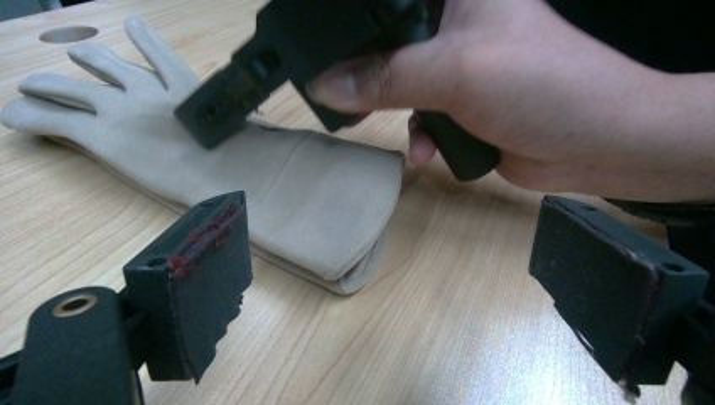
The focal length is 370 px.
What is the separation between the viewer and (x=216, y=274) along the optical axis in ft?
0.259

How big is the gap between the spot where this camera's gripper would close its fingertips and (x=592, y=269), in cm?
5.5

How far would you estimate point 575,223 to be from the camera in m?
0.082

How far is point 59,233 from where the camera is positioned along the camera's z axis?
0.572 ft

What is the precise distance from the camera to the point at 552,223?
0.298 feet

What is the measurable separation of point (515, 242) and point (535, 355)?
2.34 inches

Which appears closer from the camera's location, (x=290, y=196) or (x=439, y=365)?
(x=439, y=365)

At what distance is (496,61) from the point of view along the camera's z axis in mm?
126

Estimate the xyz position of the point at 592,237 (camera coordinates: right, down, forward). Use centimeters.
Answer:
(5.0, 0.7, 7.8)

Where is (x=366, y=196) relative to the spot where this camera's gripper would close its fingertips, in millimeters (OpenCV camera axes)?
(-6, -10, 48)

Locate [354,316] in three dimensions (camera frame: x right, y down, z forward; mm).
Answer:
(-1, 46, 150)

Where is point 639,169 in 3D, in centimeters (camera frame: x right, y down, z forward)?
(10.9, -1.3, 14.1)

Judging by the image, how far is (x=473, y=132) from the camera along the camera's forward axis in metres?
0.145

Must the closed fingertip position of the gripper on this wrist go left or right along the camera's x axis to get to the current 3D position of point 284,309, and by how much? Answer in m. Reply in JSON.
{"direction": "left", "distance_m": 0.040}

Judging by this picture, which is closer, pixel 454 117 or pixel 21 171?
pixel 454 117

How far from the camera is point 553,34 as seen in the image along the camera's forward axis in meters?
0.129

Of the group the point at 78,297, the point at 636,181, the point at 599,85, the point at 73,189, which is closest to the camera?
the point at 78,297

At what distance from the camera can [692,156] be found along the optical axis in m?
0.134

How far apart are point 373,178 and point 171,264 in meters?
0.111

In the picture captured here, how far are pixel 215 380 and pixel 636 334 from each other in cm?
12.5

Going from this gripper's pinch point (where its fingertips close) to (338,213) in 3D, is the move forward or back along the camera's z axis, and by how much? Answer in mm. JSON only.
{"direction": "forward", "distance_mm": 47}

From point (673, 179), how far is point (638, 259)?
0.351 ft

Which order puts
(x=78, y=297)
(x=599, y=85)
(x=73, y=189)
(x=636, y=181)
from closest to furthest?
(x=78, y=297) → (x=599, y=85) → (x=636, y=181) → (x=73, y=189)

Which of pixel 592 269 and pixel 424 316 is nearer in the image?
pixel 592 269

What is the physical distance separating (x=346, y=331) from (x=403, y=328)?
23mm

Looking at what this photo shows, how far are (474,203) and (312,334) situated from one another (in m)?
0.115

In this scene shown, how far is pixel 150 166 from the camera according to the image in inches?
7.30
